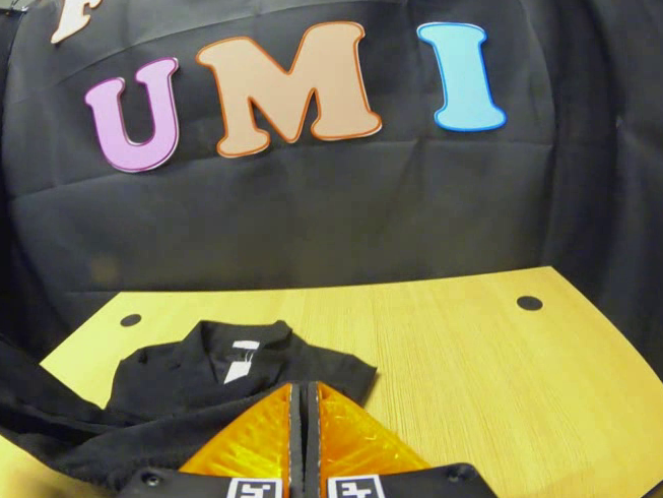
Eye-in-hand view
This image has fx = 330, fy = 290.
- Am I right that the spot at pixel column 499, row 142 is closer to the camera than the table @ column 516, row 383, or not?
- No.
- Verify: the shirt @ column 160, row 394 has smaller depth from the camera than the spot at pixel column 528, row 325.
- Yes.
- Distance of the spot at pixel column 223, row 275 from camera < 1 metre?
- Yes.
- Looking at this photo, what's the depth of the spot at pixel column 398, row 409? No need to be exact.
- 36 centimetres.
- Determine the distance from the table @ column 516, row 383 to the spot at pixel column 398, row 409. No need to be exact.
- 17 centimetres.
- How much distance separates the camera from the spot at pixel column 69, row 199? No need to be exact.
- 71 centimetres.
